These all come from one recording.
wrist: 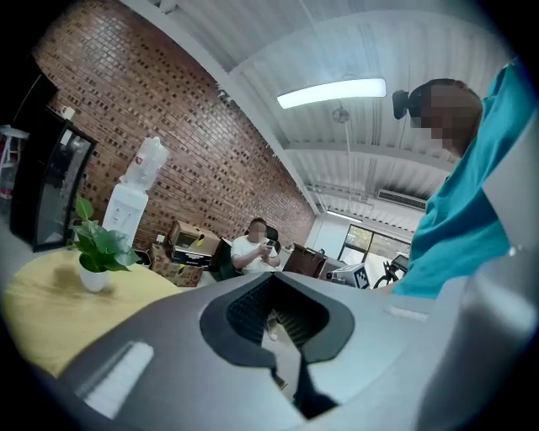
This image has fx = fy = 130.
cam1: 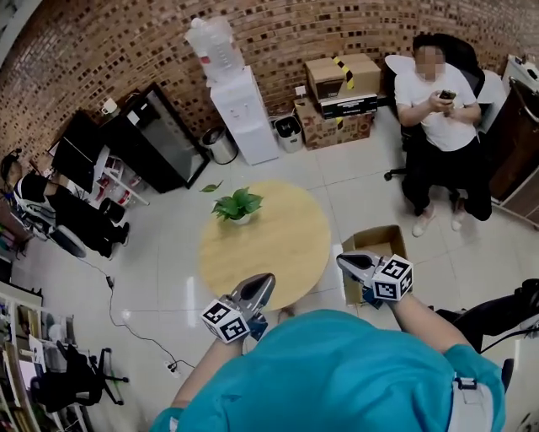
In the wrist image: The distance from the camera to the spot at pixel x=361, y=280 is twenty-five centimetres.
